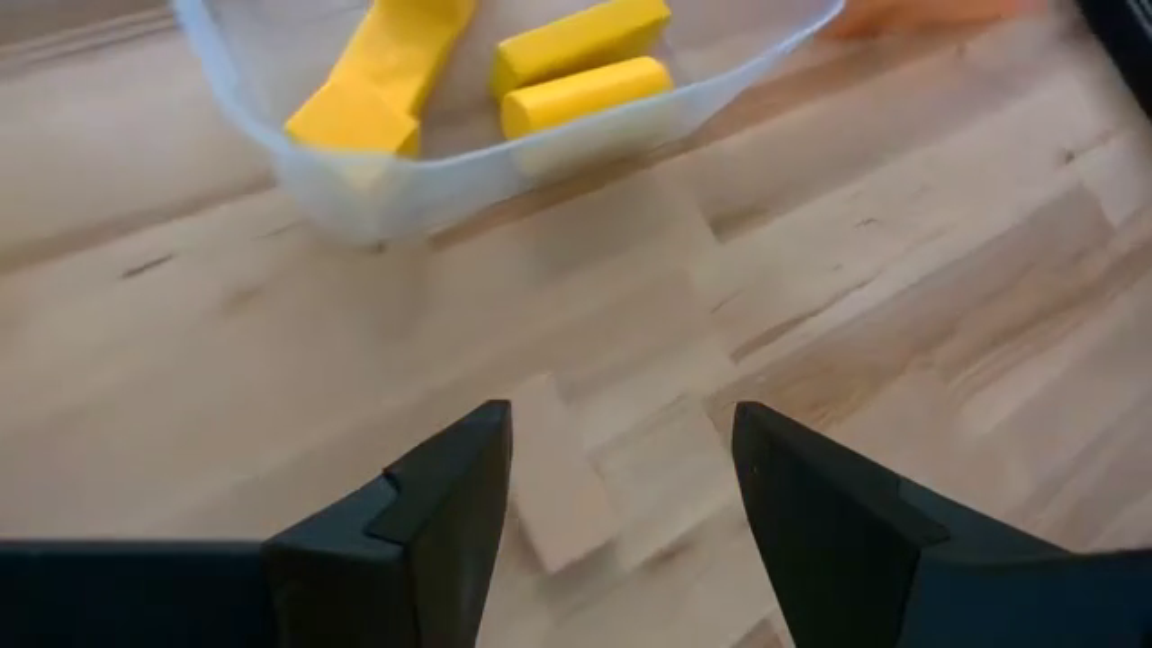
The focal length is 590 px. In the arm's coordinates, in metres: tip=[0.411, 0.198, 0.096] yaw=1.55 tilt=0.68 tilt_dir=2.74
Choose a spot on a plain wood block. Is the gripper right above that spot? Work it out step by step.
Plain wood block: pixel (562, 501)
Spot straight below the gripper: (523, 460)
Error right in the picture ≈ 0.014 m
Error up in the picture ≈ -0.014 m
Picture right, in the arm's axes = (cos(yaw), sin(yaw)) = (cos(1.55), sin(1.55)) = (0.021, 1.000)
Picture up, in the arm's axes = (-sin(yaw), cos(yaw)) = (-1.000, 0.021)
Move = error right × picture right + error up × picture up = 0.014 × (0.021, 1.000) + (-0.014) × (-1.000, 0.021) = (0.014, 0.014) m
Goal = tip + move = (0.411, 0.198) + (0.014, 0.014) = (0.425, 0.212) m
Distance to move = √(0.014² + 0.014²) = 0.01980 m
Lined up (within 0.02 m)? 0.01980 < 0.02, so yes
